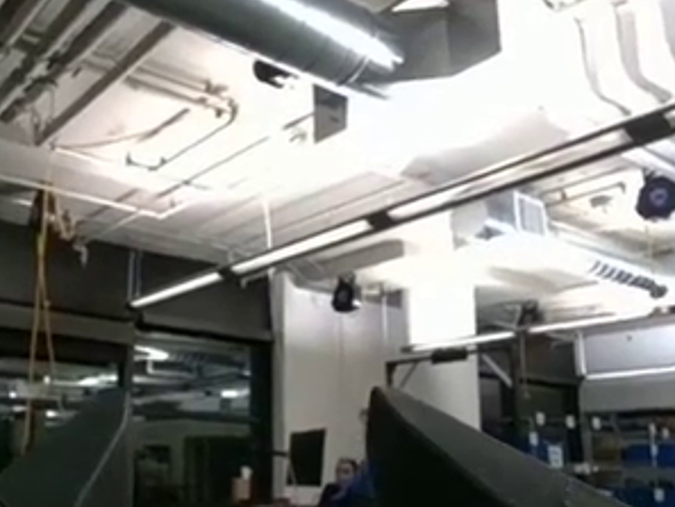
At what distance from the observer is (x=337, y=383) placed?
17.436 ft

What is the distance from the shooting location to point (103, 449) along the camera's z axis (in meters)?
0.080

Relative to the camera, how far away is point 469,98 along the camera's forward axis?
282.4 cm

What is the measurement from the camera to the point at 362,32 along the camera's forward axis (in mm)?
2475

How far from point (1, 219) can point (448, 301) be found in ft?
10.183

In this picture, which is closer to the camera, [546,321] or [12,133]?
[12,133]

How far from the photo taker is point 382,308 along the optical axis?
554.9 cm

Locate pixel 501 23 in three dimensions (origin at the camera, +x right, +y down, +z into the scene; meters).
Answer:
(0.507, -0.734, 2.570)

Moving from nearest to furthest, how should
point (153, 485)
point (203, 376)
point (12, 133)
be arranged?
point (12, 133)
point (153, 485)
point (203, 376)

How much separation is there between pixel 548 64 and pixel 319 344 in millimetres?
3057

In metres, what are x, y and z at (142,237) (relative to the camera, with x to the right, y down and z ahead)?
(-1.355, -0.114, 5.016)

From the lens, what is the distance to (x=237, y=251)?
207.12 inches

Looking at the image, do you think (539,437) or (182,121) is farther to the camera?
(539,437)

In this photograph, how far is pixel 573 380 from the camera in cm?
534.2

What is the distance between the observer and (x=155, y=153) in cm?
394.0

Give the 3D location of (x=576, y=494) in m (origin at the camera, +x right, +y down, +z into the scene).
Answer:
(0.023, 0.024, 0.076)

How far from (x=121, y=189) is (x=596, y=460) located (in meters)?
3.522

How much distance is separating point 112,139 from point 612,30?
91.46 inches

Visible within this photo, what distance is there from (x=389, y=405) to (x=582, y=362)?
18.221ft

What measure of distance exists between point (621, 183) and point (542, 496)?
15.046 feet

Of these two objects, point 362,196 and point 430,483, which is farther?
point 362,196

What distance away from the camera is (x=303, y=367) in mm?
5320

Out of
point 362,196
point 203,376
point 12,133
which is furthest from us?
point 203,376
